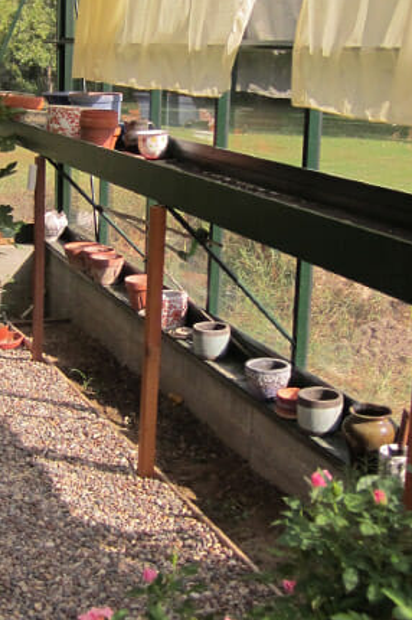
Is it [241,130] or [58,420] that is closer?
[58,420]

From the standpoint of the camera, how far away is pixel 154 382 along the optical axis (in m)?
4.18

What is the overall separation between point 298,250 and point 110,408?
2.80 m

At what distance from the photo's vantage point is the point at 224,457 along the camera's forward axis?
15.2 feet

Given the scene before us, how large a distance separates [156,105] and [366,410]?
250 cm

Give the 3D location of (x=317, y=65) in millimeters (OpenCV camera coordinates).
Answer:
(369, -810, 3355)

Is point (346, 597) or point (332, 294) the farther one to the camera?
point (332, 294)

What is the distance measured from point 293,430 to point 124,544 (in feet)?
2.71

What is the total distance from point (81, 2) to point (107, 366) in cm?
217

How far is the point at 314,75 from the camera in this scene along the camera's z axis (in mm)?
3375

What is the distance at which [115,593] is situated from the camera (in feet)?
11.0

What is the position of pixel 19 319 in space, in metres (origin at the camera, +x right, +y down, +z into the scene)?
(-1.29, 0.06, 6.90)

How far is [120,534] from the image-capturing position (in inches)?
149

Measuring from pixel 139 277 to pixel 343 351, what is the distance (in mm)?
1243

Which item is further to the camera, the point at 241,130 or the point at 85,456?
the point at 241,130

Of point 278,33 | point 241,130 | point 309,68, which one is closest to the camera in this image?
point 309,68

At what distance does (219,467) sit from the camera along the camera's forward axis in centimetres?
453

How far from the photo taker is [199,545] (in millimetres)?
3678

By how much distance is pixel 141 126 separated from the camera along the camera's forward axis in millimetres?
4598

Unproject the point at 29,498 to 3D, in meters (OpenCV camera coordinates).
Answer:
(-0.71, 0.76, 4.07)

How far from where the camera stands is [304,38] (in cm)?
340

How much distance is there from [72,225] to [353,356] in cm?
249

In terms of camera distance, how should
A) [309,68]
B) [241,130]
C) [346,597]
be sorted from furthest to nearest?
1. [241,130]
2. [309,68]
3. [346,597]
